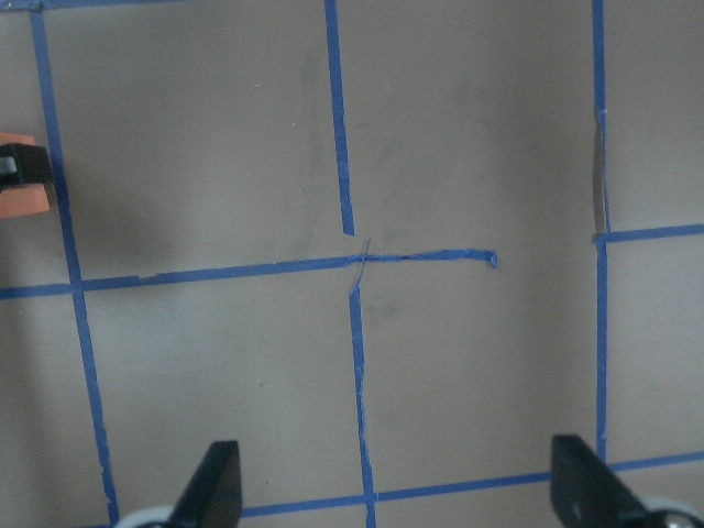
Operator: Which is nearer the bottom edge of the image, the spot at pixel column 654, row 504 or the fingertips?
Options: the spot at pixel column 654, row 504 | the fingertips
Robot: the spot at pixel column 654, row 504
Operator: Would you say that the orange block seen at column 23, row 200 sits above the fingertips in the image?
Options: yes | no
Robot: yes
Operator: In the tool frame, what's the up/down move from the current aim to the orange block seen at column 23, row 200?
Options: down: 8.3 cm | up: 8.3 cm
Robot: up: 8.3 cm
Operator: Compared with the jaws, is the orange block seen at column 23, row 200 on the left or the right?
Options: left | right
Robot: left
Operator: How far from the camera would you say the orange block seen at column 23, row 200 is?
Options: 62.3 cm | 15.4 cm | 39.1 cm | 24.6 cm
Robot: 39.1 cm
